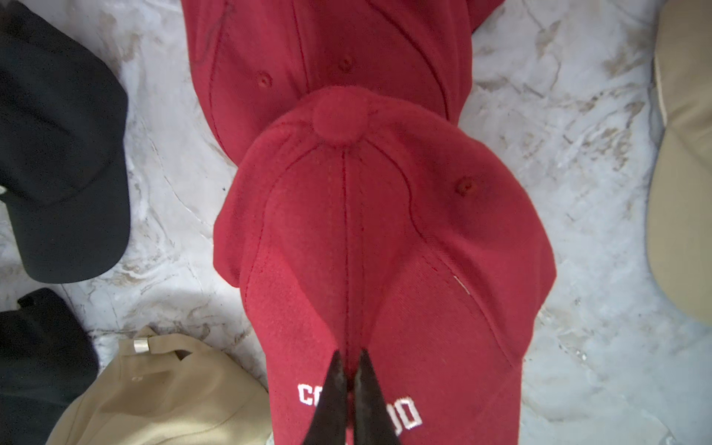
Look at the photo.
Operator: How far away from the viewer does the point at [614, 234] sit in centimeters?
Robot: Approximately 18.6 cm.
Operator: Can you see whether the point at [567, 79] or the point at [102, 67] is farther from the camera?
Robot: The point at [102, 67].
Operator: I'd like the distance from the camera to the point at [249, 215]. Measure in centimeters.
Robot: Approximately 11.5 cm.
